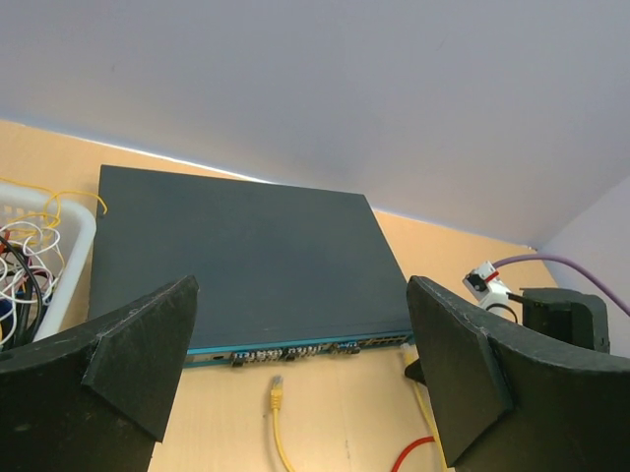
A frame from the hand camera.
The surface at (x=219, y=198) and the surface at (x=46, y=219): which is further from the camera?
The surface at (x=219, y=198)
Checking: how far is the surface at (x=350, y=250) from the surface at (x=219, y=198)? [cm]
21.6 cm
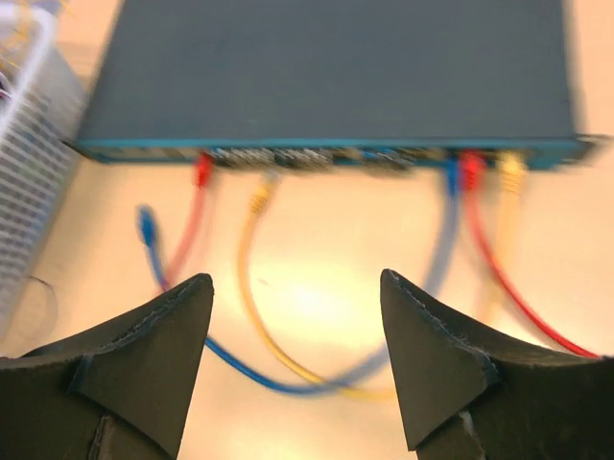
The surface at (x=106, y=220) and the surface at (x=71, y=378): which is further from the camera?
The surface at (x=106, y=220)
Checking: how far is the surface at (x=106, y=220) from the surface at (x=554, y=29)? [cm]
42.6 cm
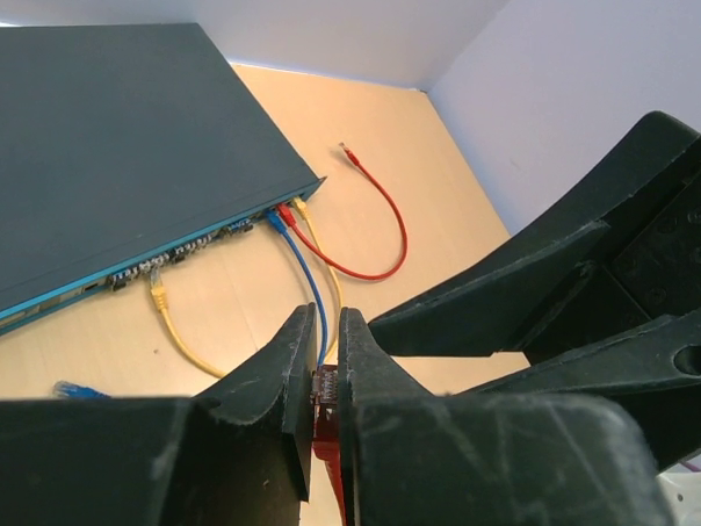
The surface at (x=519, y=224) and the surface at (x=268, y=265): which is further from the camera?
The surface at (x=519, y=224)
Checking: how far is the surface at (x=268, y=265) from the surface at (x=264, y=136)? [cm]
17.0 cm
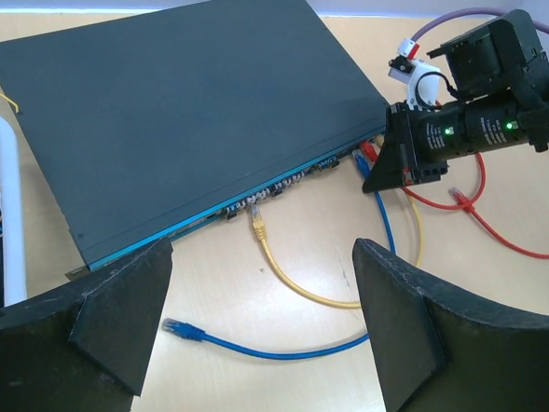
The surface at (x=176, y=367) and the surface at (x=157, y=103): which is further from the camera?
The surface at (x=157, y=103)
Checking: how far is the surface at (x=546, y=192) from the surface at (x=183, y=381)? [cm]
62.4 cm
